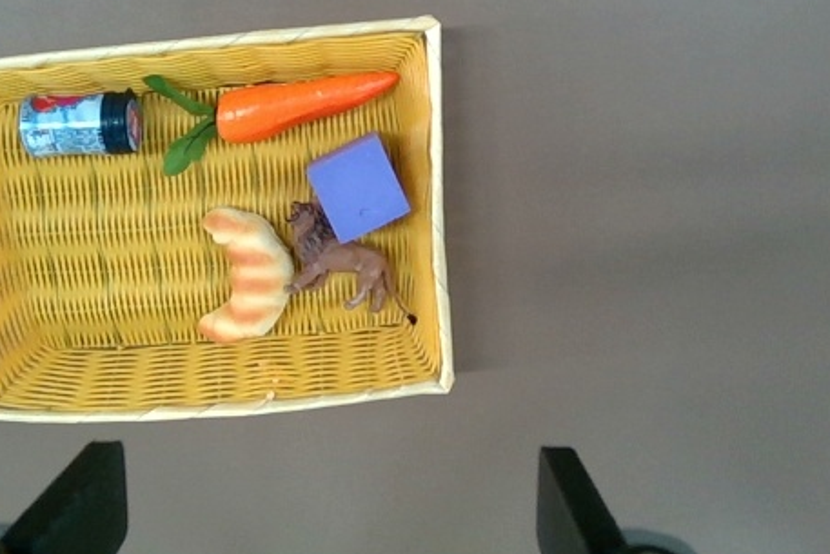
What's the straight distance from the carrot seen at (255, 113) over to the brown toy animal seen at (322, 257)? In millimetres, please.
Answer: Roughly 124 millimetres.
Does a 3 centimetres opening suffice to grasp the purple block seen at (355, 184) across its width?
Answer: no
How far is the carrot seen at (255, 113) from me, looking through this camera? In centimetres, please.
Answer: Looks like 53 centimetres.
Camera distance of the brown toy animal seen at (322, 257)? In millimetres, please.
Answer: Roughly 561 millimetres.
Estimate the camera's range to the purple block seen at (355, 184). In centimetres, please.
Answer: 52 centimetres.
